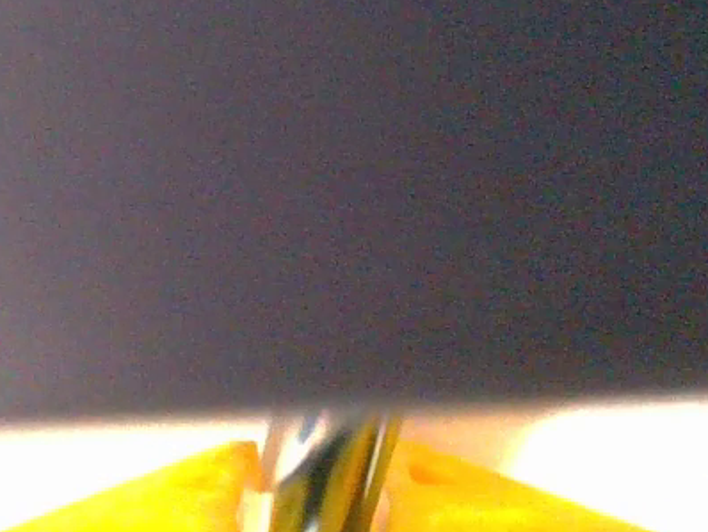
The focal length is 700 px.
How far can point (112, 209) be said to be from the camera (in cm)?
8.4

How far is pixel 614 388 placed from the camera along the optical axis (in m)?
0.093

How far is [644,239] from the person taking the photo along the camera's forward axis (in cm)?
8.8

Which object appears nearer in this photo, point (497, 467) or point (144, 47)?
point (144, 47)

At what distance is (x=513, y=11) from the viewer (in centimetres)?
8.0

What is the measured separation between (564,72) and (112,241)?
0.058 metres

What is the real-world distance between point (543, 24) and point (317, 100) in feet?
0.090

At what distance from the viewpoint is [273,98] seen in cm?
8.2

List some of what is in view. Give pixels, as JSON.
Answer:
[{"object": "padlock", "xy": [354, 511]}]

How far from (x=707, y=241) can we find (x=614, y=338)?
16 mm

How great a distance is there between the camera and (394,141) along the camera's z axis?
83mm

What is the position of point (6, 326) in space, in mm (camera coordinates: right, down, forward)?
(-45, 8, 88)

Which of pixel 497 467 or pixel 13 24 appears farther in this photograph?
pixel 497 467

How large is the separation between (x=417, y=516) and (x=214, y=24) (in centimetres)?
5.8

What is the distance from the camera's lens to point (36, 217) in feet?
0.277

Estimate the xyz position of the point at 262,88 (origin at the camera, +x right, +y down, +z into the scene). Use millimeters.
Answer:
(-11, -21, 81)

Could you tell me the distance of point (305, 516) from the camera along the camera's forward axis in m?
0.081
